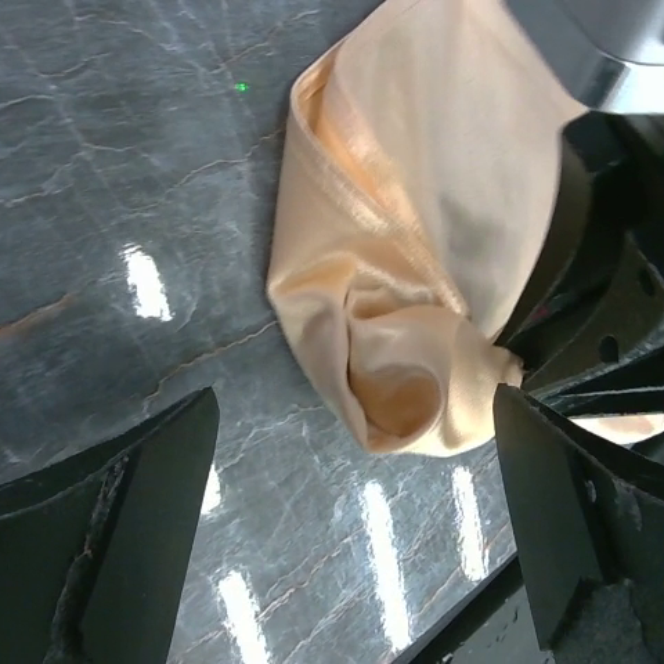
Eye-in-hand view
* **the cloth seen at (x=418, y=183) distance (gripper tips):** 0.09 m
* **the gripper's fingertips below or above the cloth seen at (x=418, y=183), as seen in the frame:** below
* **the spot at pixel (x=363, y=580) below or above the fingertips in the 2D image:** below
